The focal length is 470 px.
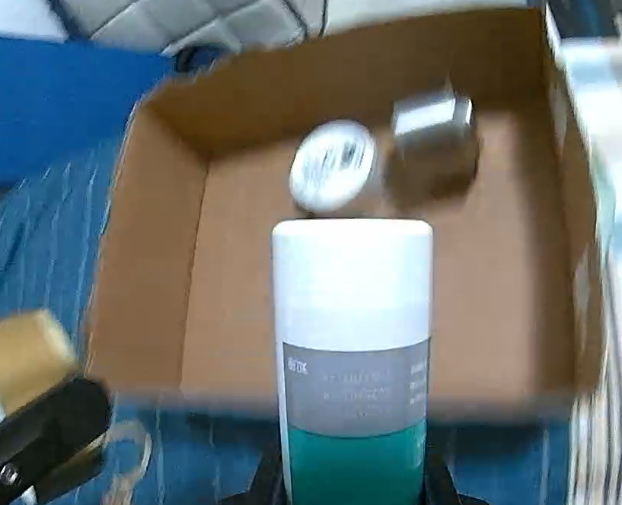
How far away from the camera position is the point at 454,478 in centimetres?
26.8

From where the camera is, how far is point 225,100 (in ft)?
1.34

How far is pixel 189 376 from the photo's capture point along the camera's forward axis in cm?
38.3

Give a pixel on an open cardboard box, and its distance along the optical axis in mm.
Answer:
(150, 293), 397 mm

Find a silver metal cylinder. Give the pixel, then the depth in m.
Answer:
[433,141], 0.314 m

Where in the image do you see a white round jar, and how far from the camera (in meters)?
[334, 166], 0.345 meters

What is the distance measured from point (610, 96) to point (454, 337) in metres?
0.23

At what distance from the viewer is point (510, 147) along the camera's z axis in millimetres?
324

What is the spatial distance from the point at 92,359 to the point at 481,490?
0.30 m

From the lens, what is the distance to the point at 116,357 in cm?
35.3

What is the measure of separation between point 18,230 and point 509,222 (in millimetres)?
608

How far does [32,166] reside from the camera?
70.5 centimetres

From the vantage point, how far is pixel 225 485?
33.8 cm

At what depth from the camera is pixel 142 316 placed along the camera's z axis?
386mm

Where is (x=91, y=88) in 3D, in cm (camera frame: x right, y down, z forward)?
(-41.6, -32.7, 79.0)

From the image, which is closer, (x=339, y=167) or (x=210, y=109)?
(x=339, y=167)

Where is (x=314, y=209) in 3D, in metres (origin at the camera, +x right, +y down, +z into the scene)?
(0.003, -0.032, 0.352)

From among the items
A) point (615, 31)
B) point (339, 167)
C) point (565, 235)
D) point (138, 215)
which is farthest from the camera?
point (615, 31)

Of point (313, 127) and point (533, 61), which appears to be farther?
point (313, 127)

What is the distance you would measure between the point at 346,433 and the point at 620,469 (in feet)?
0.81
